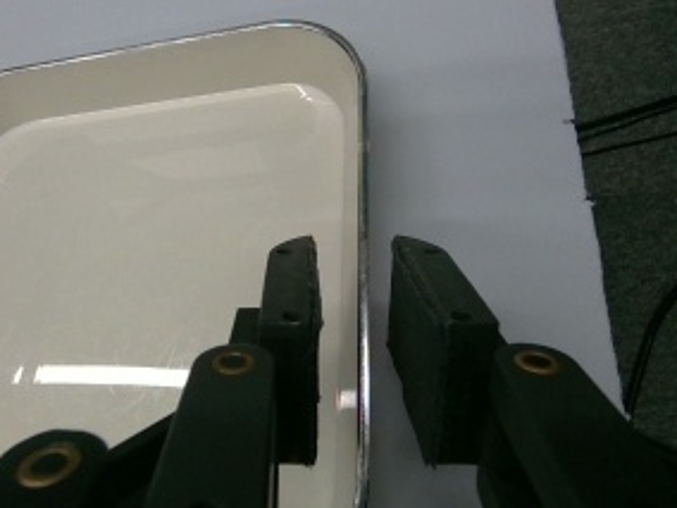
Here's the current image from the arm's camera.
<question>Camera-to-spot at 241,337 range?
[A] 19mm [B] 40mm [C] 82mm [D] 169mm</question>
<answer>C</answer>
<question>Could you work out the distance between the spot at 647,39 and the spot at 609,110?
[A] 164mm [B] 356mm</question>
<answer>A</answer>
<question>How much distance separates the camera from the spot at 127,230?
[A] 149mm [B] 105mm [C] 74mm</question>
<answer>A</answer>
<question>How far is the spot at 241,337 to the spot at 110,129?
[A] 490mm [B] 240mm [C] 1000mm [D] 117mm</question>
<answer>D</answer>
<question>Say the depth of the spot at 430,60.
[A] 76mm [B] 155mm</question>
<answer>B</answer>
<question>The spot at 647,39 further away than the spot at 277,149?
[A] Yes [B] No</question>
<answer>A</answer>
<question>What's the distance to the spot at 110,129 from the camera position?
[A] 73mm [B] 167mm [C] 111mm [D] 251mm</question>
<answer>B</answer>
<question>Say the depth of the spot at 609,110.
[A] 854mm [B] 602mm [C] 424mm</question>
<answer>A</answer>
